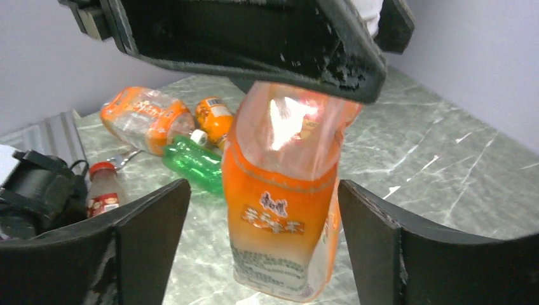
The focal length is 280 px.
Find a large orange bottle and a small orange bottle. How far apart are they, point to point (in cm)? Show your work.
Large orange bottle: at (281, 155), depth ≈ 9.6 cm
Small orange bottle: at (214, 117), depth ≈ 50.1 cm
Offset in the image plane ≈ 12.8 cm
Depth offset = 50.1 - 9.6 = 40.5 cm
Total distance = sqrt(offset in the image plane^2 + depth offset^2) = sqrt(12.8^2 + 40.5^2) = 42.5 cm
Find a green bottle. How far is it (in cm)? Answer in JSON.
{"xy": [189, 160], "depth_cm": 45.0}
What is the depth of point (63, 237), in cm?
7.0
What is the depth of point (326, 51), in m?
0.079
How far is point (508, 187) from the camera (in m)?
0.469
